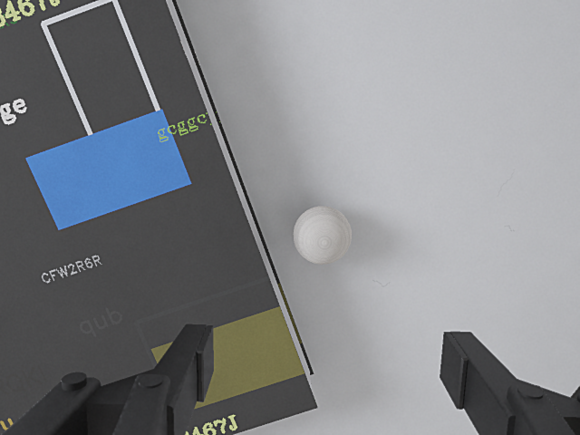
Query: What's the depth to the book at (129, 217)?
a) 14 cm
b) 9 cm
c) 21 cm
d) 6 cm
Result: c
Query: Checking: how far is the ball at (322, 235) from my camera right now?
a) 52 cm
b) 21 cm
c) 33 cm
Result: b
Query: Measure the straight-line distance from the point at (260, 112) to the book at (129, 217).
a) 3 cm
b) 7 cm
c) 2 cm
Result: b
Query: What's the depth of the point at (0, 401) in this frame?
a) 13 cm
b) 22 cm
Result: b
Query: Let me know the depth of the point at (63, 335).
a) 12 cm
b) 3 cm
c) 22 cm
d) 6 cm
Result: c
